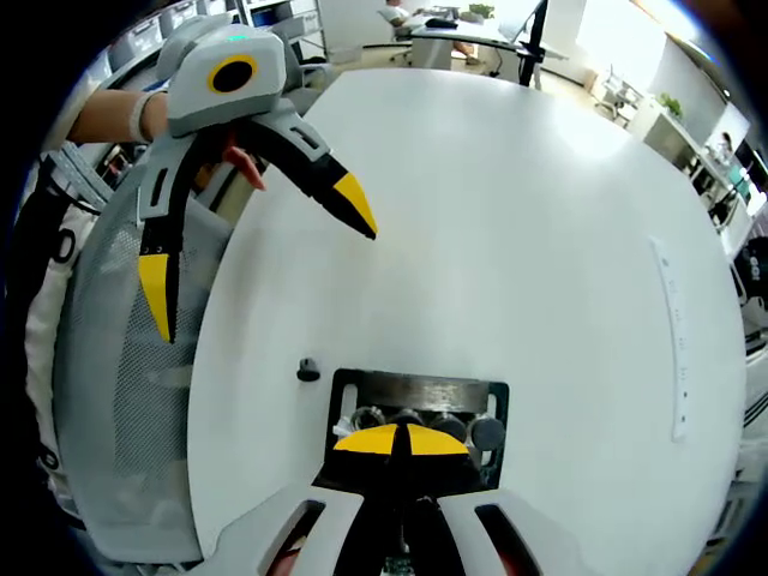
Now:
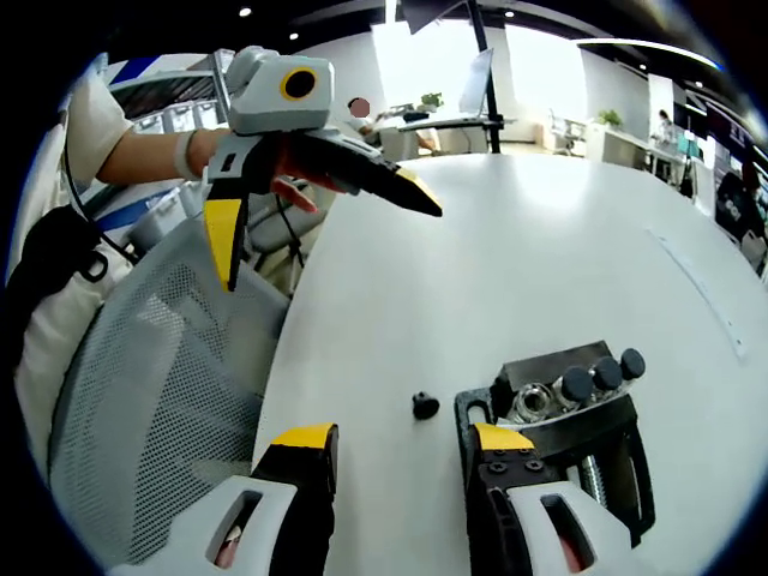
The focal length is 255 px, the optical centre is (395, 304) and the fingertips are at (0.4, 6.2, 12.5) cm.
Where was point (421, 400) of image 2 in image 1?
[304, 368]
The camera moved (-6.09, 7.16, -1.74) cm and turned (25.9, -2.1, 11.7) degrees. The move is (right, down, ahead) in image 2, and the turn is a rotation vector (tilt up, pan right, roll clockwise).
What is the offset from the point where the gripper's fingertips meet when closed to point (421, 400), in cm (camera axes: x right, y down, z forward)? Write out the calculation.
Same point in image 1: (304, 368)
Lens distortion: small
With the camera's turn undone = (304, 368) rotated by (-25.9, 2.1, -11.7) degrees = (323, 539)
Shift in y = 539 − 400 = 139 px
Pixels from centre = 539 − 304 = 235 px
Depth = (focal length × move down − pixels from centre × move ahead) / shift = (255 × 7.16 − 235 × (-1.74)) / 139 = (1825.8 − (-408.9)) / 139 = 2234.7 / 139 = 16.1 cm
Right of the camera ≈ 1.8 cm
Down from the camera ≈ 6.4 cm
Offset = (right, down, depth) − fingertips = (1.8, 6.4, 16.1) − (0.4, 6.2, 12.5) = (1.4, 0.2, 3.6) cm
Between the fingers? no
